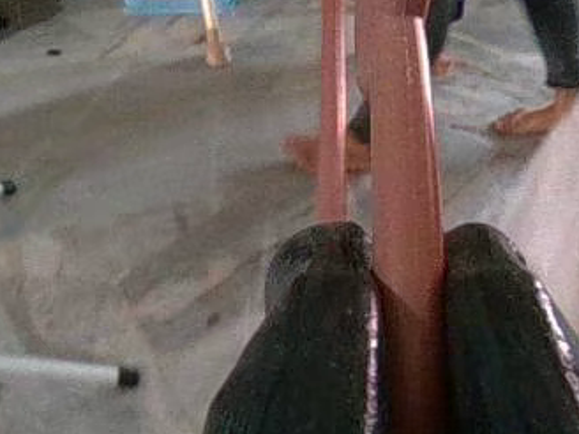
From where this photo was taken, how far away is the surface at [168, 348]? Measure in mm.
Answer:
1053 millimeters.
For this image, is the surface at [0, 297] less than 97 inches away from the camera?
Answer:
Yes.
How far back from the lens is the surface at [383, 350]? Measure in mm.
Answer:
72 millimeters.
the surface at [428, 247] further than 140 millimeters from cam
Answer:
No.
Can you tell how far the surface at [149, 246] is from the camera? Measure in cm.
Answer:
122.0 centimeters.
